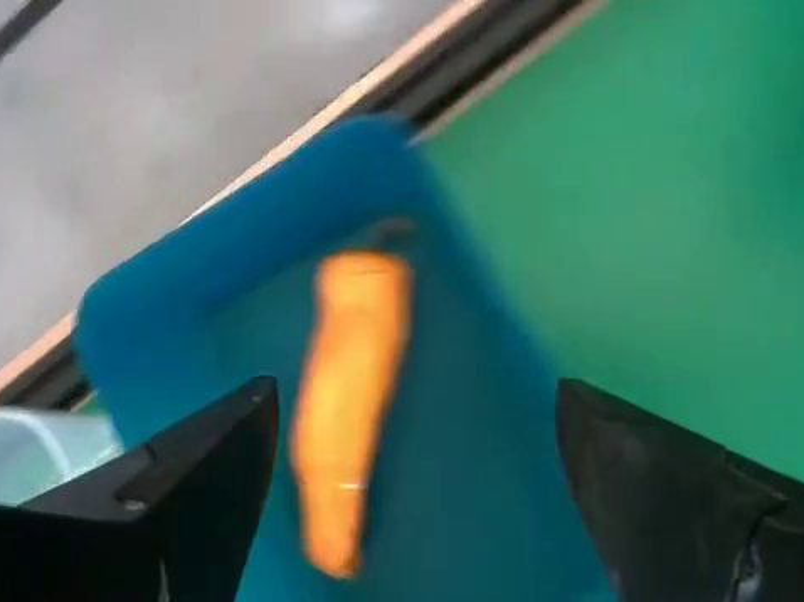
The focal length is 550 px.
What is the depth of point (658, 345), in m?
0.215
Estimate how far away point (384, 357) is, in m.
0.204
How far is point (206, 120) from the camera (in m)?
1.267
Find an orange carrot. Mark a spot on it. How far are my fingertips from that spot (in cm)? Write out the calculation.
Where the fingertips would meet: at (422, 404), depth ≈ 11.0 cm
Orange carrot: at (352, 404), depth ≈ 20.6 cm
Forward = object depth − fingertip depth = 20.6 − 11.0 = 9.6 cm
Right of the fingertips ≈ -1.7 cm
Down from the fingertips ≈ 1.7 cm
Distance = √(forward² + right² + down²) = √(9.6² + (-1.7)² + 1.7²) = 9.9 cm
